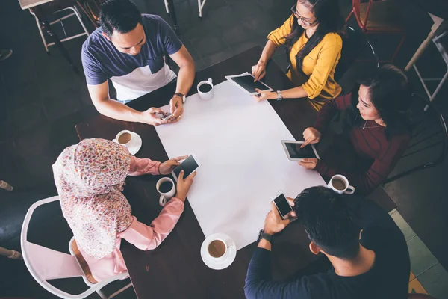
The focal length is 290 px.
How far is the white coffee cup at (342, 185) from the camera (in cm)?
140.6
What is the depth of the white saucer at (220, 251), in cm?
128.1
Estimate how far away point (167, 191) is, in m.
1.420
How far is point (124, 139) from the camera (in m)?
1.572
